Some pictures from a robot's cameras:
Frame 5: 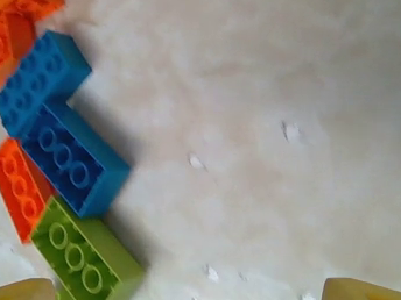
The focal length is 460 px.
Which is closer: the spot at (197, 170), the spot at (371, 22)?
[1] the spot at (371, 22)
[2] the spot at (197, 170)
1
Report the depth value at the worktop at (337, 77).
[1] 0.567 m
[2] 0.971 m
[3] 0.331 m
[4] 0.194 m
4
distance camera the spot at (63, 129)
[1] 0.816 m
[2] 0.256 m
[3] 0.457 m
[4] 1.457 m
2
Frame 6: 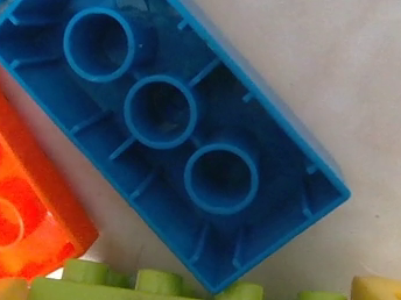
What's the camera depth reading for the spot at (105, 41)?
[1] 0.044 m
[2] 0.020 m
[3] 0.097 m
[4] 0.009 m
3
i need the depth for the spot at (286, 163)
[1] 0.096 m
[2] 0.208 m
1
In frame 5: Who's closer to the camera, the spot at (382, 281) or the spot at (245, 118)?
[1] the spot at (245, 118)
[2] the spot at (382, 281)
2
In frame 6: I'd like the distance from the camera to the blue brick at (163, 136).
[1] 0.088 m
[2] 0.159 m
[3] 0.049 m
1
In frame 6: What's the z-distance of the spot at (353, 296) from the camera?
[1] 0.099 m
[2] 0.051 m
1
